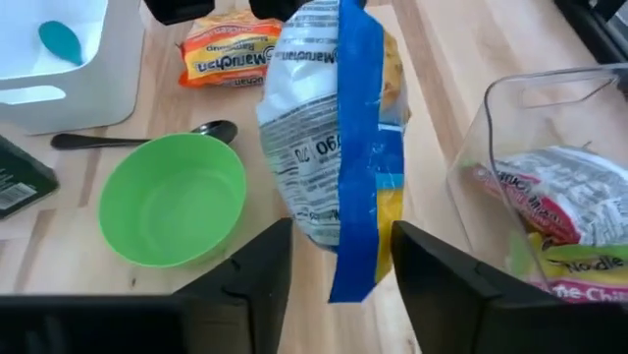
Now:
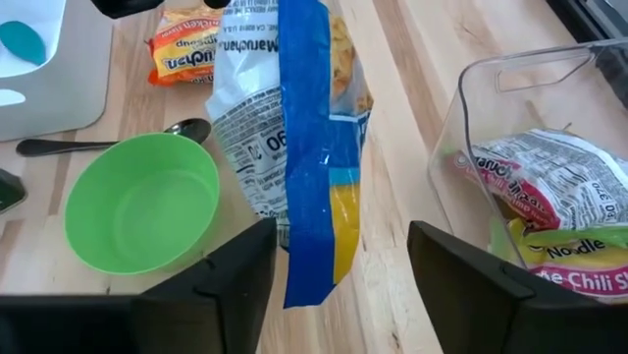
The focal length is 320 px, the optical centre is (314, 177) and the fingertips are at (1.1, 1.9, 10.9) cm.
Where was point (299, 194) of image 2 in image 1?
[350, 195]
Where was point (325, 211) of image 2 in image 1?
[371, 212]
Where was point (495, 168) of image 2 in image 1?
[514, 182]
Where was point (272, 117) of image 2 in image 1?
[324, 123]
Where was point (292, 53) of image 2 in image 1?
[349, 65]
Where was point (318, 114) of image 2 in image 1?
[370, 122]
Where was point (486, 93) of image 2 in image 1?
[508, 109]
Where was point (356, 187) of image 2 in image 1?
[399, 192]
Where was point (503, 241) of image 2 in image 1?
[523, 254]
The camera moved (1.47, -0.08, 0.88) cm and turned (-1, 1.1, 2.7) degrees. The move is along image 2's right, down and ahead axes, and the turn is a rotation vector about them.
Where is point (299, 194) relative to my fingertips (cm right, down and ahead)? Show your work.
Same point in image 1: (350, 195)
Lens distortion: small
Without the rotation = (350, 195) rotated by (1, -1.1, -2.7) degrees = (344, 188)
Disparity in x = 344 - 299 = 45 px
Pixels from centre = 344 - 314 = 30 px
Depth = (focal length × move right - pixels from centre × move ahead) / disparity = (320 × 1.47 - 30 × 0.88) / 45 = (470.4 - 26.4) / 45 = 444 / 45 = 9.9 cm
Right of the camera = (x - centre x) × depth / focal length = (299 - 314) × 9.9 / 320 = -0.5 cm
Down from the camera = (y - centre y) × depth / focal length = (194 - 177) × 9.9 / 320 = 0.5 cm
Offset = (right, down, depth) - fingertips = (-0.5, 0.5, 9.9) - (1.1, 1.9, 10.9) = (-1.6, -1.4, -1.0) cm
Would the fingertips close on that exact spot? maybe
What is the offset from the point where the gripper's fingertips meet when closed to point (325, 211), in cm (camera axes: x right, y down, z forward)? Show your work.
Same point in image 1: (371, 212)
Lens distortion: small
Without the rotation = (371, 212) rotated by (1, -1.1, -2.7) degrees = (366, 204)
Disparity in x = 366 - 325 = 41 px
Pixels from centre = 366 - 314 = 52 px
Depth = (focal length × move right - pixels from centre × move ahead) / disparity = (320 × 1.47 - 52 × 0.88) / 41 = (470.4 - 45.76) / 41 = 424.64 / 41 = 10.4 cm
Right of the camera = (x - centre x) × depth / focal length = (325 - 314) × 10.4 / 320 = 0.4 cm
Down from the camera = (y - centre y) × depth / focal length = (211 - 177) × 10.4 / 320 = 1.1 cm
Offset = (right, down, depth) - fingertips = (0.4, 1.1, 10.4) - (1.1, 1.9, 10.9) = (-0.7, -0.8, -0.5) cm
Would the fingertips close on that exact spot? yes
